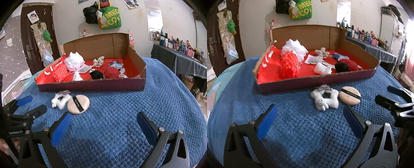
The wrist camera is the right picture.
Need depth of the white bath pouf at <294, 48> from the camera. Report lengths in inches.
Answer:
10.2in.
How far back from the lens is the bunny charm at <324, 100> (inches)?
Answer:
5.6in.
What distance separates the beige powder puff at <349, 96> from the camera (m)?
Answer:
0.156m.
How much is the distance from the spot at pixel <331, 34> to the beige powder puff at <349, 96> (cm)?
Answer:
33.3cm.
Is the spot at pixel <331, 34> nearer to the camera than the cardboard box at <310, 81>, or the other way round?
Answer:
The cardboard box at <310, 81>.
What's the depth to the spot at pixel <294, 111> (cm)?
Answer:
14.0cm.
